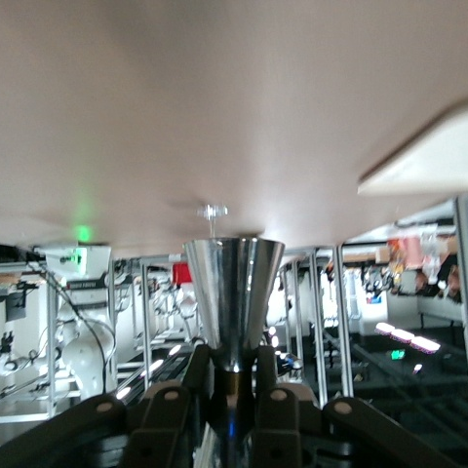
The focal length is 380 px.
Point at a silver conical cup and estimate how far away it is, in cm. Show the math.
Location: (233, 270)
Endpoints: (209, 345), (236, 238)
Span in the image = √((236 - 209)² + (345 - 238)²) = 110 px
Physical span ≈ 4.3 cm
Depth = focal length · physical span / span in the image = 380 · 4.3 / 110 = 14.9 cm
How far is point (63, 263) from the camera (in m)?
1.206
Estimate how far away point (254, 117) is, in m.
0.328
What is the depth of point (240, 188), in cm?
58.9
